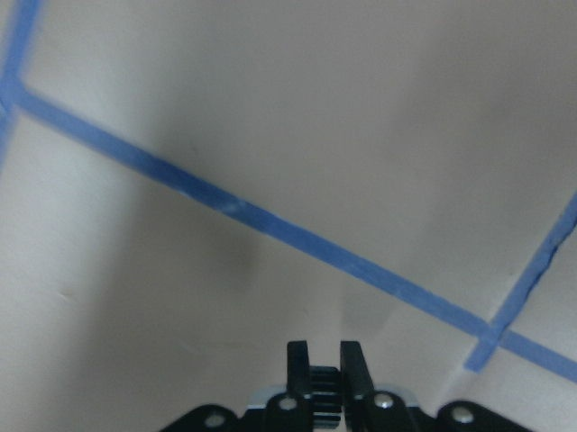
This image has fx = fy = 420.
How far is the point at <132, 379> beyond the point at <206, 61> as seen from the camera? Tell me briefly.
The gap is 3.5 cm.
